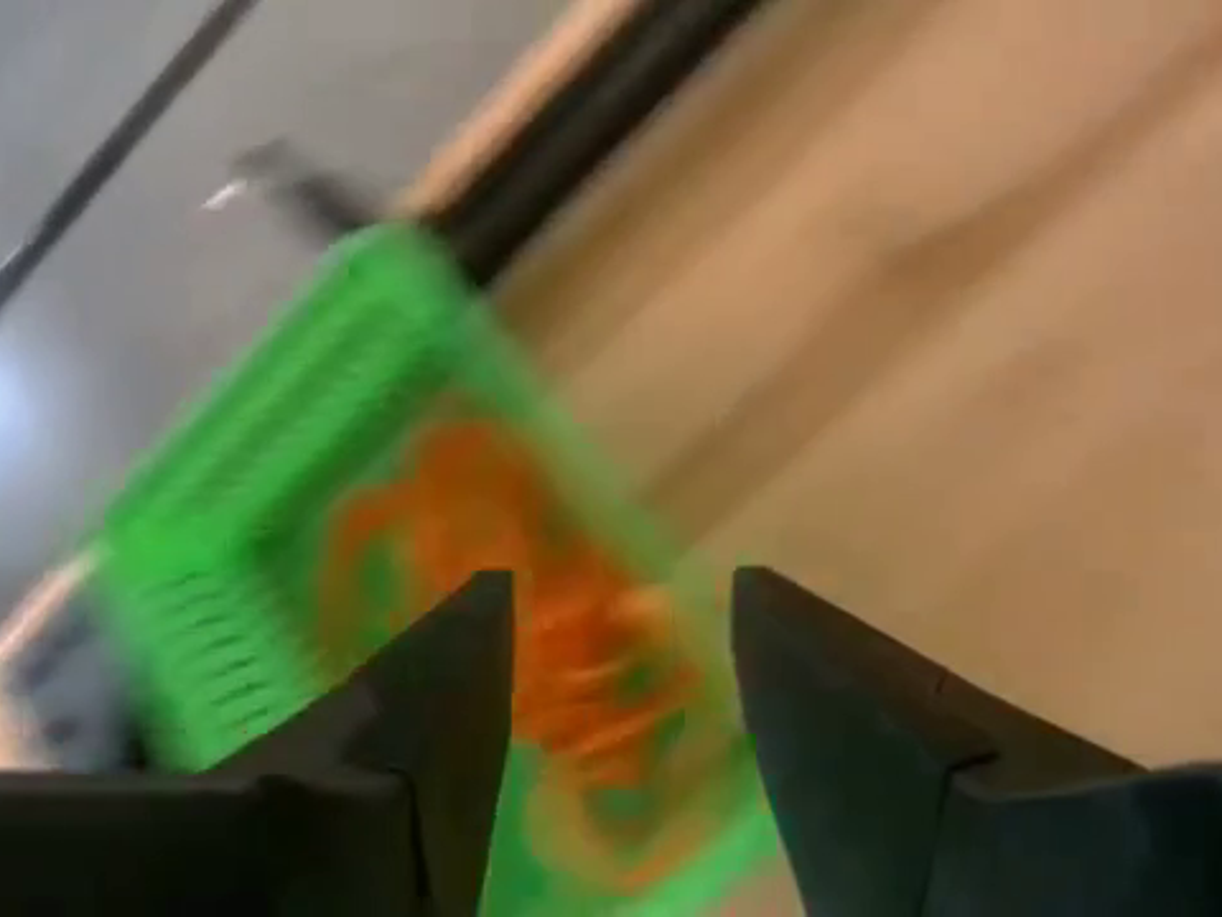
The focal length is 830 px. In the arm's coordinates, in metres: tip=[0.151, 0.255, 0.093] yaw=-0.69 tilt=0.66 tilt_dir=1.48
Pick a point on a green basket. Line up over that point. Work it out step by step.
Green basket: pixel (385, 347)
Going straight down, the gripper lands at: (768, 613)
Gap right in the image: about -0.087 m
Gap up in the image: about 0.067 m
Image right, in the arm's axes = (cos(yaw), sin(yaw)) = (cos(-0.69), sin(-0.69)) = (0.771, -0.637)
Image up, in the arm's axes = (-sin(yaw), cos(yaw)) = (0.637, 0.771)
Move = gap right * image right + gap up * image up = -0.087 * (0.771, -0.637) + 0.067 * (0.637, 0.771) = (-0.024, 0.107) m
New position = tip + move = (0.151, 0.255) + (-0.024, 0.107) = (0.127, 0.362) m
Length of the move = sqrt((-0.024)^2 + 0.107^2) = 0.110 m
Lined up before the move (within 0.02 m)? 0.110 >= 0.02, so no
